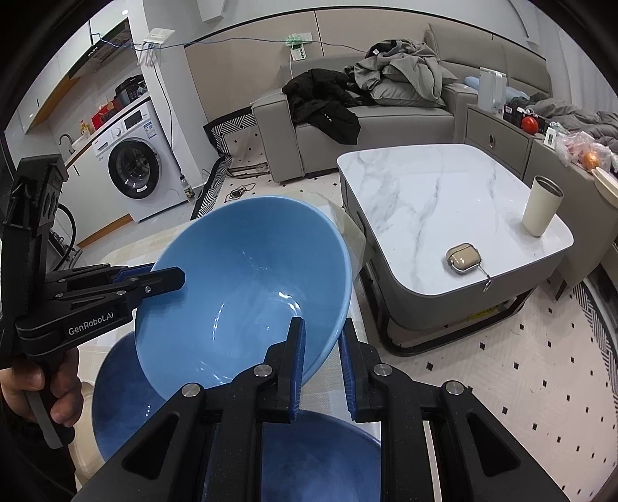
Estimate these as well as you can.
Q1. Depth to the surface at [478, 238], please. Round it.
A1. ~45 centimetres

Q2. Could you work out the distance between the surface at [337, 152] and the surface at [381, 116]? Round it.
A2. ~36 centimetres

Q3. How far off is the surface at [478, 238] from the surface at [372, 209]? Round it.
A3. ~27 centimetres

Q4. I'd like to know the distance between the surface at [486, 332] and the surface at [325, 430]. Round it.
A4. ~77 centimetres

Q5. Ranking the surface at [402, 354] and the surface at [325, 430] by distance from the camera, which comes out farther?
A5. the surface at [402, 354]

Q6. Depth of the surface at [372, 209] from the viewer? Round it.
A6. ~56 centimetres

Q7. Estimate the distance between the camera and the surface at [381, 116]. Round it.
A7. ~117 centimetres

